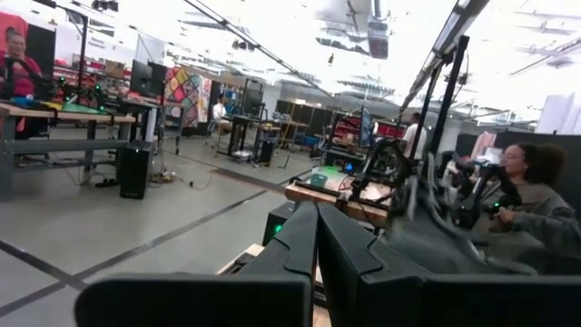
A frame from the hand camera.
The z-distance from the camera to point x=288, y=253 is 0.07 m.
Of point x=164, y=173 and point x=334, y=200, the lower depth value goes to point x=334, y=200.
The estimated depth of point x=268, y=46 from the camera is 5.98 m.
